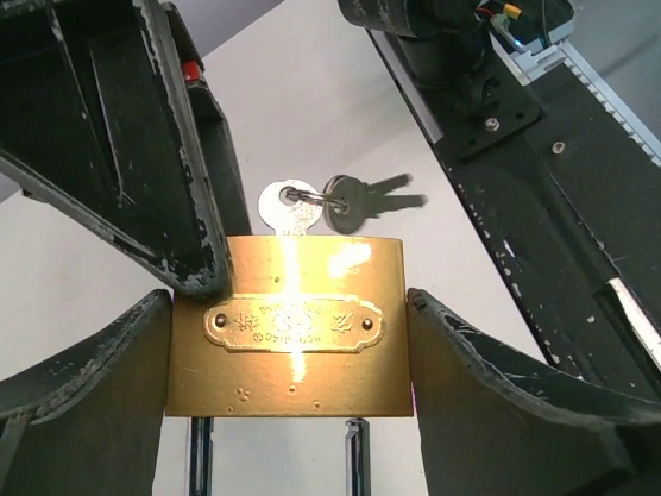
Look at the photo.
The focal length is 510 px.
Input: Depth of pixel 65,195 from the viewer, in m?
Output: 0.129
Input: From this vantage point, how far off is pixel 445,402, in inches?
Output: 4.3
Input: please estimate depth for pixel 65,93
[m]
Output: 0.131
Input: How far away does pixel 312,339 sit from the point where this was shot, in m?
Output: 0.137
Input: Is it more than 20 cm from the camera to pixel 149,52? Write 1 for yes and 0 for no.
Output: 0
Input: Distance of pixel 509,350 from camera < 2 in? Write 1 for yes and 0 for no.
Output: 0
